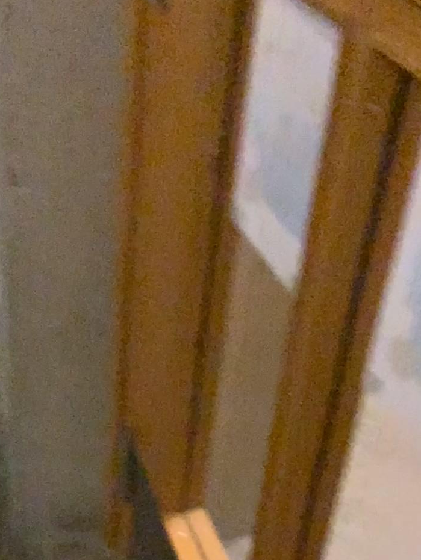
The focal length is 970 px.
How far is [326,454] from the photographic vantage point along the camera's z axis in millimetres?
1028

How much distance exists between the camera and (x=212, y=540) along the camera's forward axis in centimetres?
153

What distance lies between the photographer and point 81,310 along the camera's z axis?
165 cm

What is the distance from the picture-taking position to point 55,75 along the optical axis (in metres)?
1.43

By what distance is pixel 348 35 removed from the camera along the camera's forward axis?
820 millimetres

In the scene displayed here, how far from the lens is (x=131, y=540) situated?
1675 mm

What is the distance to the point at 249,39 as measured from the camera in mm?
1130

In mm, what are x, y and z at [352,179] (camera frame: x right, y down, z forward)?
(123, -86, 855)

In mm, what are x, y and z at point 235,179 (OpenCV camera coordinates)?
(30, -123, 1212)

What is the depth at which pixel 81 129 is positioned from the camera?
58.4 inches

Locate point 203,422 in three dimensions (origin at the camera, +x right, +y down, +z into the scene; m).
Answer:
(-0.01, 0.22, 1.47)

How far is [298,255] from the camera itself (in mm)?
989
